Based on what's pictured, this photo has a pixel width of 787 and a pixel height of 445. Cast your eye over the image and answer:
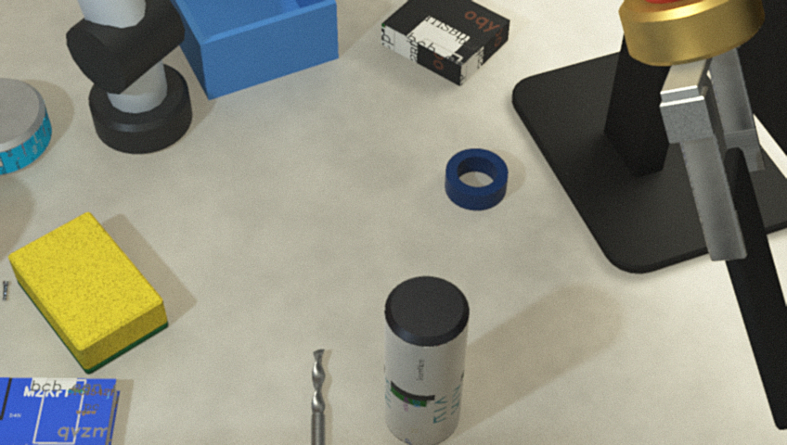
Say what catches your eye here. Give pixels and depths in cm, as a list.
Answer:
- can (424, 359): 77.7 cm
- phone (758, 289): 69.2 cm

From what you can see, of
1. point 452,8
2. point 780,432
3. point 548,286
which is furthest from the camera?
point 452,8

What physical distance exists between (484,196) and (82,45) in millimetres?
331

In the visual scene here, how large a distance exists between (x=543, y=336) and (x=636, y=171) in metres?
0.168

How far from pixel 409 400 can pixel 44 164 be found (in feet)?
1.302

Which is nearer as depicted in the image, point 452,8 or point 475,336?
point 475,336

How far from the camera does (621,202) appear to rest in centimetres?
99.3

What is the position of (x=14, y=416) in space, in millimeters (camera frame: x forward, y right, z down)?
(862, -259, 133)

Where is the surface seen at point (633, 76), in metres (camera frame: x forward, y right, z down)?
(0.960, 0.183, -0.111)

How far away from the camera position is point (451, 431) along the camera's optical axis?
866mm

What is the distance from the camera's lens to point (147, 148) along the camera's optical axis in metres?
1.026

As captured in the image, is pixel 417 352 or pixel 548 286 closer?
pixel 417 352

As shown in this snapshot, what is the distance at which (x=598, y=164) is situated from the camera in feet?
3.340

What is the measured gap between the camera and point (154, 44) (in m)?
0.968

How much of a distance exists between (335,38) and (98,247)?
0.290 m

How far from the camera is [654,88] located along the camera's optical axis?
0.932 m

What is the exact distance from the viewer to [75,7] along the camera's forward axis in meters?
1.146

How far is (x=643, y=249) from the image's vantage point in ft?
3.163
